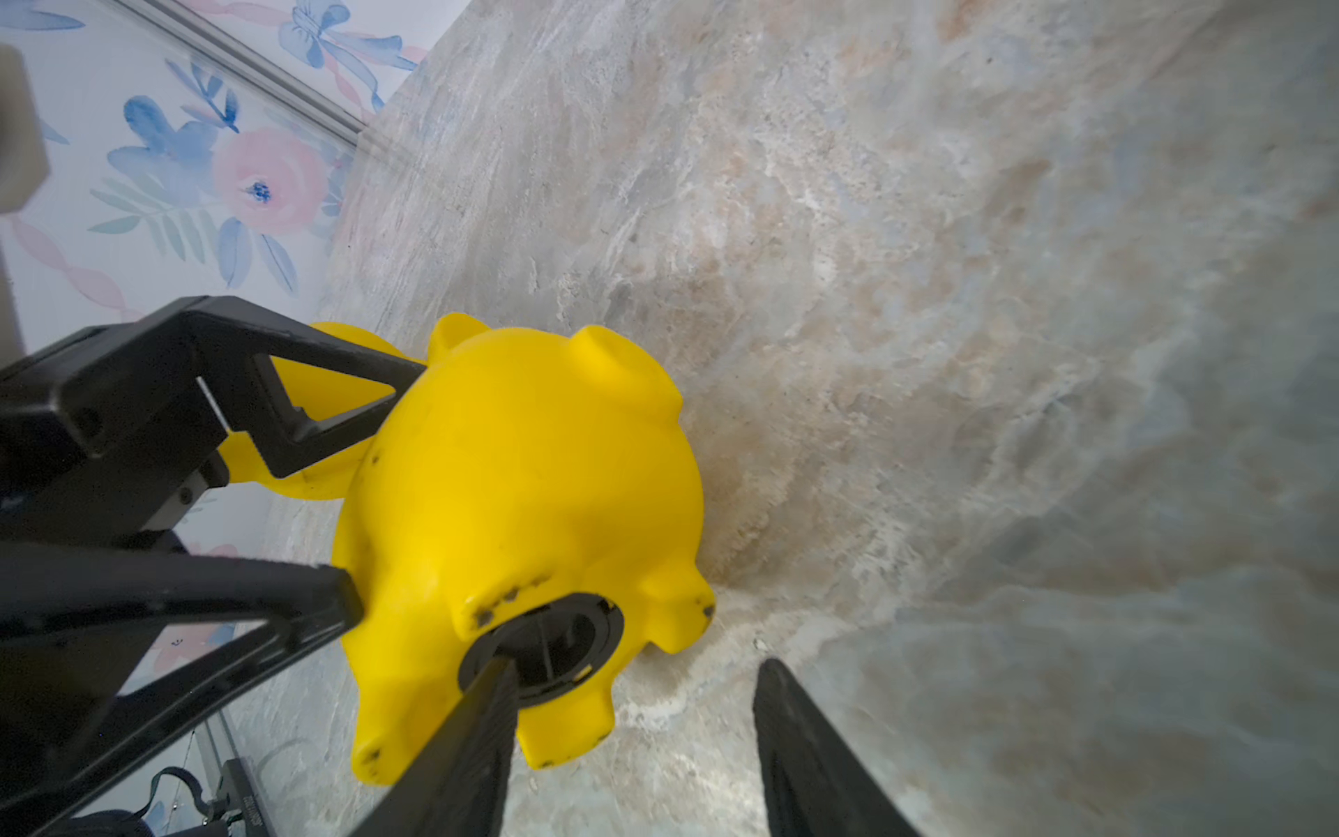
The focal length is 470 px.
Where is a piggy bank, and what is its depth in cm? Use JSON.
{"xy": [518, 536], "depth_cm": 9.9}
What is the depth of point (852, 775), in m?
0.064
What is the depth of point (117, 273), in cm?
54.9
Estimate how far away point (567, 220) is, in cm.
27.1
